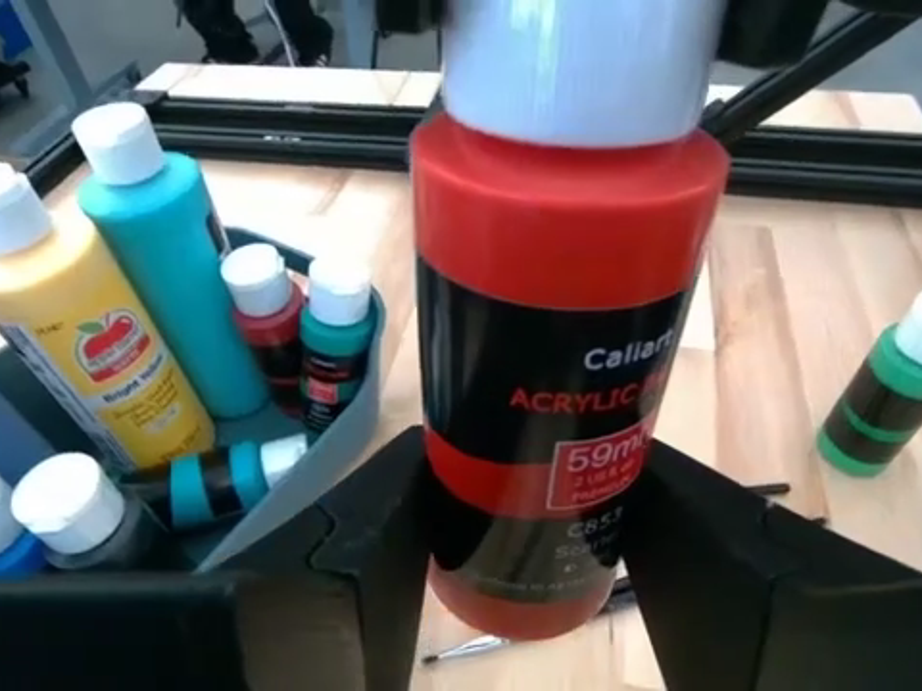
With depth measured from the camera, does `depth(the red paint bottle seen at (569,365)) > depth(the grey caddy)` hold?
(A) no
(B) yes
Answer:
A
Would it be wrong to say the gripper is to the right of the green bottle seen at (896,384) in the wrist camera image?
(A) yes
(B) no
Answer:
A
Filling the blank in 'the grey caddy is to the ___ of the green bottle seen at (896,384)', which word makes it true, right or left?
(A) right
(B) left
Answer:
B
From the camera's view, is it false that the grey caddy is to the right of the gripper?
(A) yes
(B) no
Answer:
A
